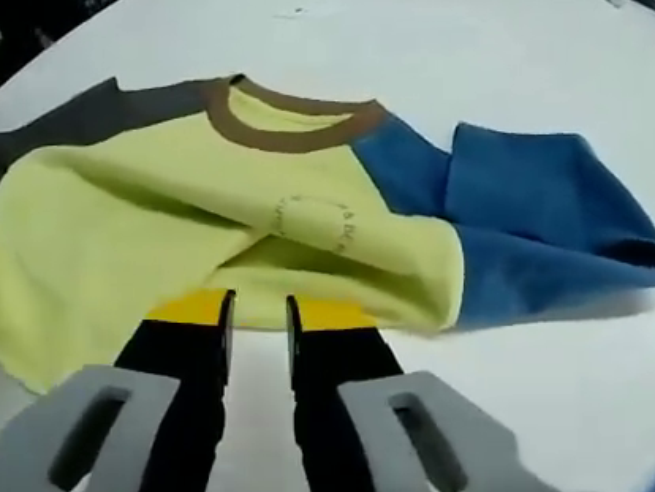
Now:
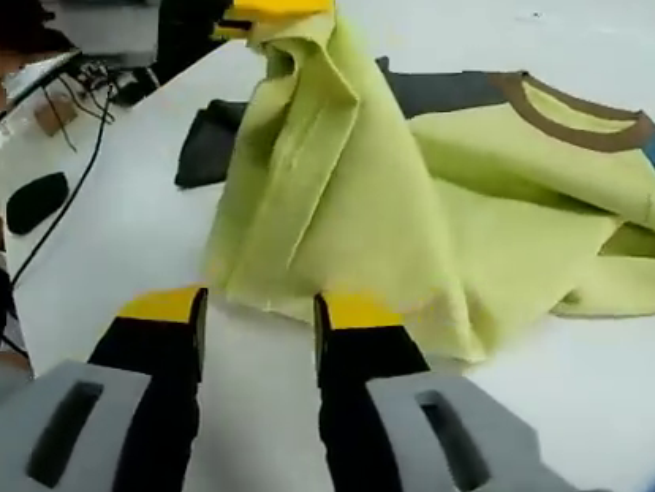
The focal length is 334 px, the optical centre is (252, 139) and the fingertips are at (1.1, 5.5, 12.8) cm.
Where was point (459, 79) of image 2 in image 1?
[171, 92]
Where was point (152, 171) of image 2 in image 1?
out of view
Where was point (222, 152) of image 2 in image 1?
out of view
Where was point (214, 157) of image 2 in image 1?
out of view
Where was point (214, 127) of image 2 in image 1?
out of view
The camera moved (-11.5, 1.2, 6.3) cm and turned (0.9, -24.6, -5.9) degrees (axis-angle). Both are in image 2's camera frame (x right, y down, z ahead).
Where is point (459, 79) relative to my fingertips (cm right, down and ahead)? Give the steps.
Same point in image 1: (171, 92)
Lens distortion: too large to triangulate
Estimated depth: about 24.5 cm
Right of the camera: about 17.9 cm
Down from the camera: about -5.2 cm
Offset = (right, down, depth) - fingertips = (17.9, -5.2, 24.5) - (1.1, 5.5, 12.8) = (16.8, -10.7, 11.7) cm
Is that point where the fingertips would close? no
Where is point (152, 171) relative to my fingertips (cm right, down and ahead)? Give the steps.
Same point in image 1: out of view, so can't triangulate
Estimated depth: about 30.9 cm
Right of the camera: about -9.5 cm
Down from the camera: about 3.0 cm
Offset = (right, down, depth) - fingertips = (-9.5, 3.0, 30.9) - (1.1, 5.5, 12.8) = (-10.6, -2.5, 18.1) cm
Is that point where the fingertips would close? no
